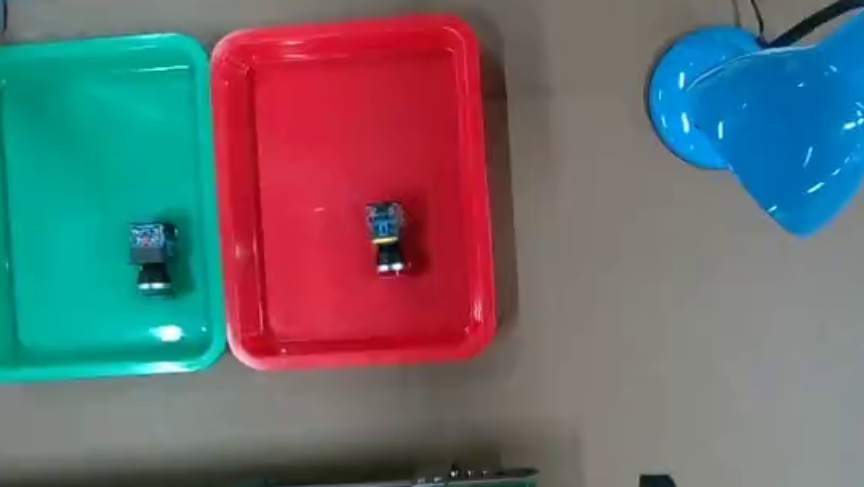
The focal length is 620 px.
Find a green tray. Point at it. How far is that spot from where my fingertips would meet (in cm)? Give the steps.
Where the fingertips would meet: at (462, 479), depth ≈ 15.6 cm
Green tray: at (98, 146), depth ≈ 63.4 cm
Forward = object depth - fingertip depth = 63.4 - 15.6 = 47.8 cm
Right of the fingertips ≈ -40.2 cm
Down from the fingertips ≈ -17.4 cm
Distance = sqrt(forward^2 + right^2 + down^2) = sqrt(47.8^2 + (-40.2)^2 + (-17.4)^2) = 64.8 cm
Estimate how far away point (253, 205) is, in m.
0.626
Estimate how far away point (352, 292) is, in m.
0.626
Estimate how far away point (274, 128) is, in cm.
62.7
